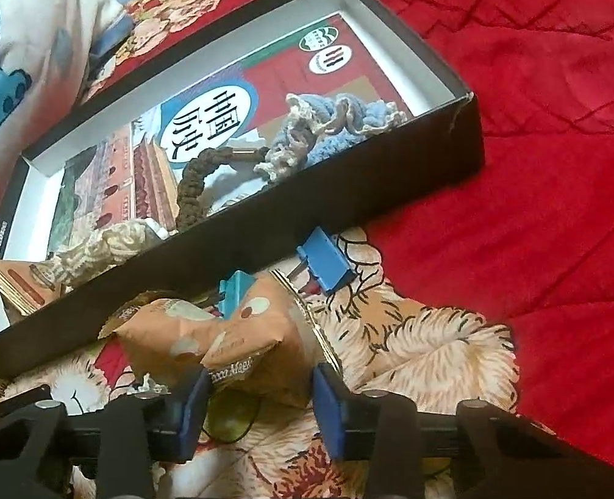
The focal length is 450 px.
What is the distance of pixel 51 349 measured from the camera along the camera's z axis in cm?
23.0

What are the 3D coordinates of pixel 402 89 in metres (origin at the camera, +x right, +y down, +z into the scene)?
(0.054, -0.088, 0.237)

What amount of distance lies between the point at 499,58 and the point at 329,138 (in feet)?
0.425

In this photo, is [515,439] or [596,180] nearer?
[515,439]

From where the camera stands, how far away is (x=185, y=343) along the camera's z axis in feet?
0.496

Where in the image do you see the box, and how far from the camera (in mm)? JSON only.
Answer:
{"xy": [264, 226], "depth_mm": 194}

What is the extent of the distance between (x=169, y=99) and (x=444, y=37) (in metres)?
0.215

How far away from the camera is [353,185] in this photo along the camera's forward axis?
187mm

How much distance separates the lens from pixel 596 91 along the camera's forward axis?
0.185 m

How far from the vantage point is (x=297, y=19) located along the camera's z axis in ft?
1.068

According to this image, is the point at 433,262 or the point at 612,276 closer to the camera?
the point at 612,276

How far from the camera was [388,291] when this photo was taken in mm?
181

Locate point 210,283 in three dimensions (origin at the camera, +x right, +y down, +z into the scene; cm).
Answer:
(-4.6, 1.6, 21.3)

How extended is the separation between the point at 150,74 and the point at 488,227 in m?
0.293

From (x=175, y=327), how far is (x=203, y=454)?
0.056 metres

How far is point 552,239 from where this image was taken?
0.158 metres

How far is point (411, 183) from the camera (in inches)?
7.56

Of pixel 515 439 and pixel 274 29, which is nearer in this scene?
pixel 515 439
